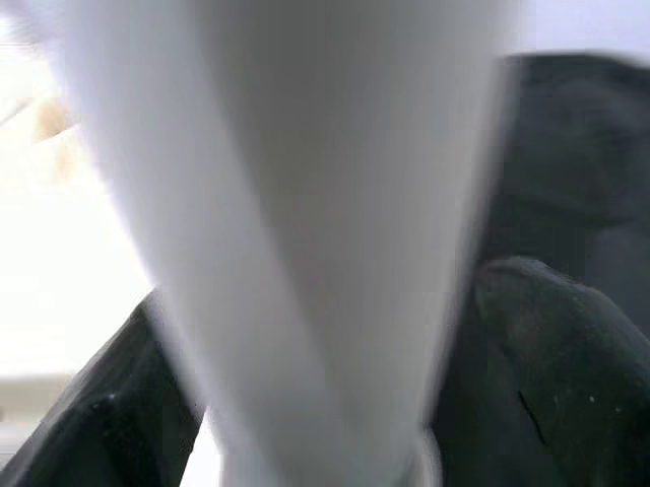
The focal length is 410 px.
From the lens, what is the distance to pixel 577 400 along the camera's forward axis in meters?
0.06

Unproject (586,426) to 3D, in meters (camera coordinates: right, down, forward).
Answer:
(0.039, 0.028, 0.060)

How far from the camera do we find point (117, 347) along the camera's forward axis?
0.210 feet

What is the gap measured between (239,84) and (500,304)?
0.08m

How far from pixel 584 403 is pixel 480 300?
0.116 ft

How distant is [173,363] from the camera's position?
0.234 feet

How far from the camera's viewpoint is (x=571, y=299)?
0.238 ft

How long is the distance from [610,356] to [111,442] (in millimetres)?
77

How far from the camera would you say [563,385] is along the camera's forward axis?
0.211 ft

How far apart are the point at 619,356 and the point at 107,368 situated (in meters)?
0.08

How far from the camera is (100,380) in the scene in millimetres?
59

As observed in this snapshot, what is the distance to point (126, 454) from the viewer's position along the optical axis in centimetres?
6.0

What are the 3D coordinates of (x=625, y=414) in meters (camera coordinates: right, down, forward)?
(0.042, 0.025, 0.056)

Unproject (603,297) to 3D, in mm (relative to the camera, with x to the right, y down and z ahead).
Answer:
(73, 15, 104)

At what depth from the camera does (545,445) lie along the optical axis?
0.07 meters

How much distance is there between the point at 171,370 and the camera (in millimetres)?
70
